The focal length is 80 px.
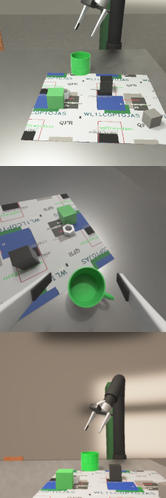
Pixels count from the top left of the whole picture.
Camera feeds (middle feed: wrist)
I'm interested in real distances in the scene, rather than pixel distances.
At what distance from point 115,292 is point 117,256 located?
125 millimetres

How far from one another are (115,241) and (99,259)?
0.372 ft

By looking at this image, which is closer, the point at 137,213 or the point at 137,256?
the point at 137,256

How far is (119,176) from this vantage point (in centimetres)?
58.9

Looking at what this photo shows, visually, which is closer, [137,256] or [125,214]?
[137,256]

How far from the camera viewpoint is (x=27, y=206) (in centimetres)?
37.9

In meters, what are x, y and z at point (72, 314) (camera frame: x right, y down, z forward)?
(-0.023, 0.172, 0.226)

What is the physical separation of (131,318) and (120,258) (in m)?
0.180

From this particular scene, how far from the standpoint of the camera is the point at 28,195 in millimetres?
411

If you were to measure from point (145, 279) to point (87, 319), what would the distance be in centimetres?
23.4

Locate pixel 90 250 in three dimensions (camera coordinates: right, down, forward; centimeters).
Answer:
(3.2, 0.4, 30.9)

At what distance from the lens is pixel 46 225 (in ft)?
1.131

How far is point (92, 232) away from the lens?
1.133ft

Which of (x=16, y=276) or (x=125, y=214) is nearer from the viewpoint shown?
(x=16, y=276)

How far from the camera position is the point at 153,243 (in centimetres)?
34.6

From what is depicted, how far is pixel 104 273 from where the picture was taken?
0.907 ft

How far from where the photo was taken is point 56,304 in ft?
0.772
